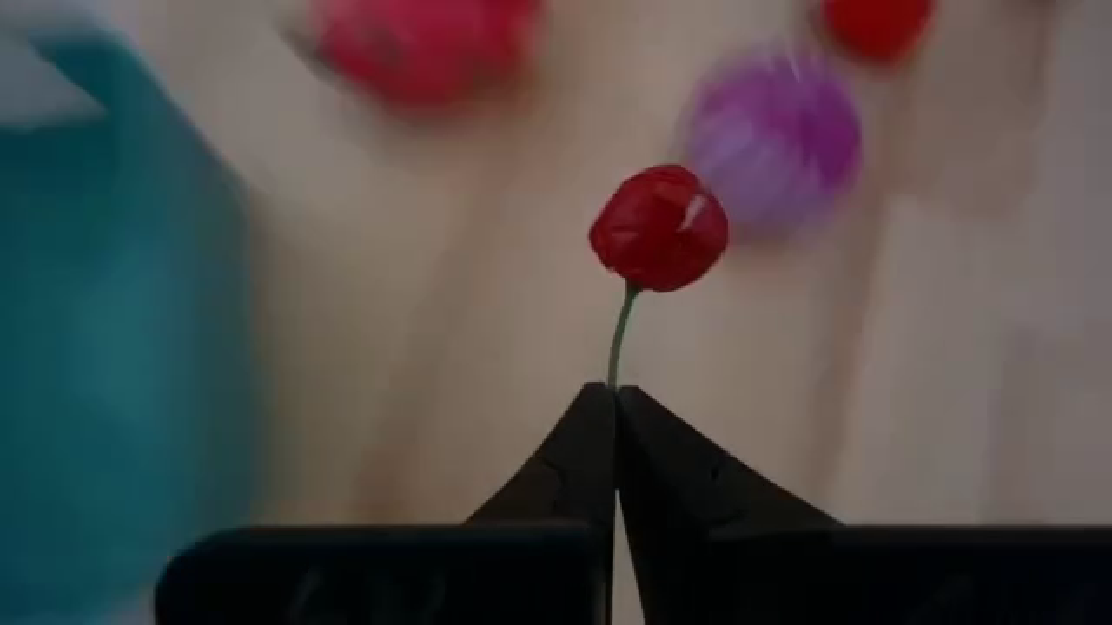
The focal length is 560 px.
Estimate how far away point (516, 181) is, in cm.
20.0
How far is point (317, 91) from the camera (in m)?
0.209
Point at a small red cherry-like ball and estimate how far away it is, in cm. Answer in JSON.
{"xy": [659, 228], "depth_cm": 10.5}
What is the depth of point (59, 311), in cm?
18.9
